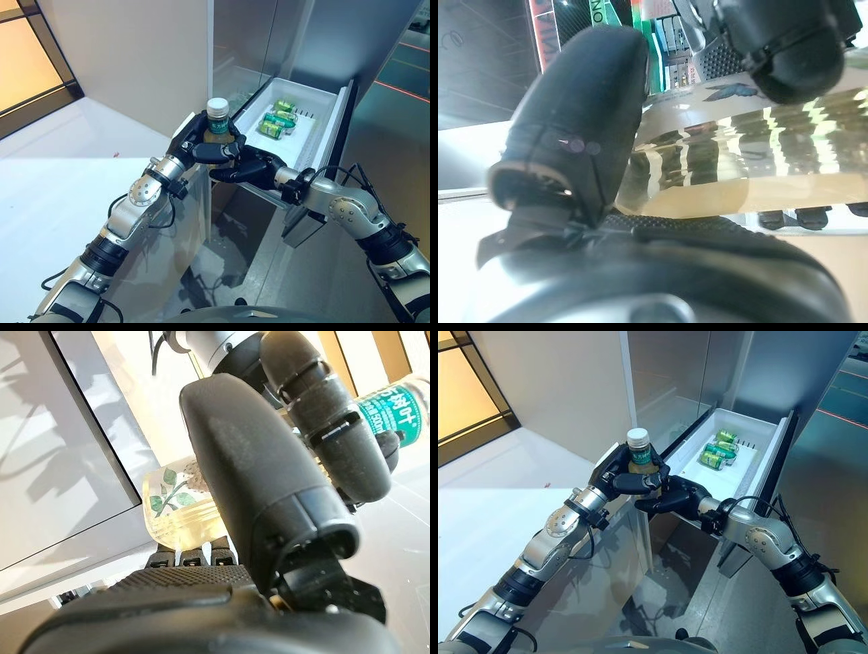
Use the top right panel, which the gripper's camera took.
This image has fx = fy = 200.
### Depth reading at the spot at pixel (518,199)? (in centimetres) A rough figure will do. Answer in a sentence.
The camera is 6 cm from the spot at pixel (518,199).

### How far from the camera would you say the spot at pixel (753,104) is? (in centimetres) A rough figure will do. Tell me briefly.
Roughly 9 cm.

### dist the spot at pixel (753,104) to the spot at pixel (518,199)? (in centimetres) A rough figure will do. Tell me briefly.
Roughly 9 cm.

